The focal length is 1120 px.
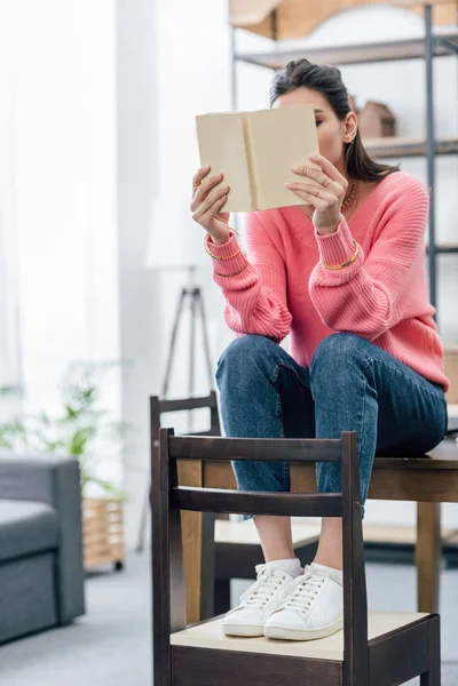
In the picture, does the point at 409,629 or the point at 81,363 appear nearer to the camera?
the point at 409,629

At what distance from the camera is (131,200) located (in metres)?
4.81

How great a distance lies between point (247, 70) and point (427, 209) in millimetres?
2770

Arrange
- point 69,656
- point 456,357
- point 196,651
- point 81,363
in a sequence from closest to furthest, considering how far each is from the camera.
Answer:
point 196,651 → point 69,656 → point 456,357 → point 81,363

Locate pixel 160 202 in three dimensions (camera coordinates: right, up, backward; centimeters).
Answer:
(-27, 55, -443)

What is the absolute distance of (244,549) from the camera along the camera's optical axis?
8.43 ft

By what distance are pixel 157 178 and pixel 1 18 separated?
3.03 ft

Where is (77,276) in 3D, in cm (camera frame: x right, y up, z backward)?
(-64, 28, -471)

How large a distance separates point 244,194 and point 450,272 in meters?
2.61

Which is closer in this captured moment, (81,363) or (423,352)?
(423,352)

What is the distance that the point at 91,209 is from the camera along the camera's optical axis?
15.6 ft

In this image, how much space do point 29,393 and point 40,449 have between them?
1.25 ft

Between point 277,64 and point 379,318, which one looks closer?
point 379,318

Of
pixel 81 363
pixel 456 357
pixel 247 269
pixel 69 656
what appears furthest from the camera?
pixel 81 363

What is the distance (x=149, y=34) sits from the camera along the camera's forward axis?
486cm

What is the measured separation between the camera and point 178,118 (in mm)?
4848

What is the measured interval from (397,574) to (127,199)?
1932 mm

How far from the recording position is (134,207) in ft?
15.8

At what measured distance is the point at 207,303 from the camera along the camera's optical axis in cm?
480

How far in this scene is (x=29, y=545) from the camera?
330 centimetres

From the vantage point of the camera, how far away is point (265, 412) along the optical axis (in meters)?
1.89

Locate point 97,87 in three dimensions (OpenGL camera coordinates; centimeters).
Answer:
(-55, 108, -473)

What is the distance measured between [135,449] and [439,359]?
286 centimetres
